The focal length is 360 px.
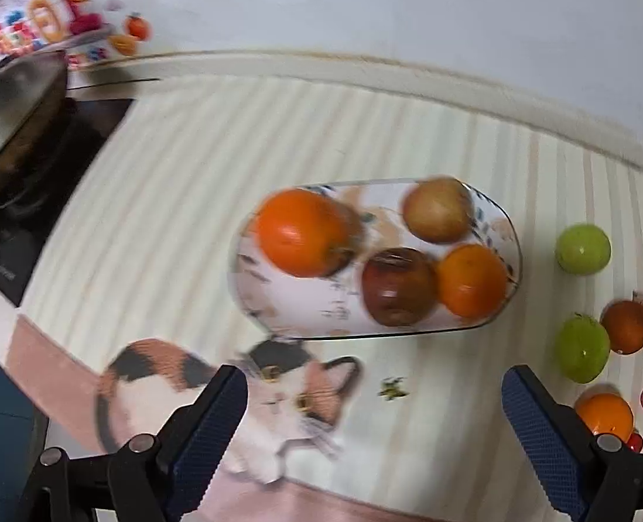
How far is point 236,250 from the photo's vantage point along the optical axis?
346 millimetres

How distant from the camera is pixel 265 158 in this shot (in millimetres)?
428

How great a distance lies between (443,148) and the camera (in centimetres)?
40.1

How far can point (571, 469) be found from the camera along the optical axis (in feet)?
0.182

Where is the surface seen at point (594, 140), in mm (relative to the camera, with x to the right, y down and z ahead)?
(364, -171, 365)

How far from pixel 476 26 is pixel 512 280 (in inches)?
11.52

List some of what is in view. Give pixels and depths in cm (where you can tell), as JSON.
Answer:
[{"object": "dark red apple", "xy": [398, 287], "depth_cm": 26.8}, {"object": "white oval plate", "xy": [276, 304], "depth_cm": 33.4}, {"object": "wok", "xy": [0, 129]}, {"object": "black cooktop", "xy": [48, 198]}, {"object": "brownish apple", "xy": [438, 209], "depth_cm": 29.5}]

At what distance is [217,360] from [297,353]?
0.081m

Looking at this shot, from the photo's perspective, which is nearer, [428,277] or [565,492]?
[565,492]

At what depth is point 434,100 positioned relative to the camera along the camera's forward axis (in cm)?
43.6

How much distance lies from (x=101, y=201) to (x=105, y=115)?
8.65 inches

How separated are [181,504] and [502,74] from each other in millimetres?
491

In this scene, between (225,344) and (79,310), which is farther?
(79,310)

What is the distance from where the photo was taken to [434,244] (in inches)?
13.46

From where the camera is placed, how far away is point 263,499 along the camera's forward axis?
271mm

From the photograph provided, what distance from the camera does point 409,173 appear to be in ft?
1.283

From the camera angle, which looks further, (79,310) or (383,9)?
(79,310)

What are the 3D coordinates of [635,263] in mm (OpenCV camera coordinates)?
(366, 0, 304)
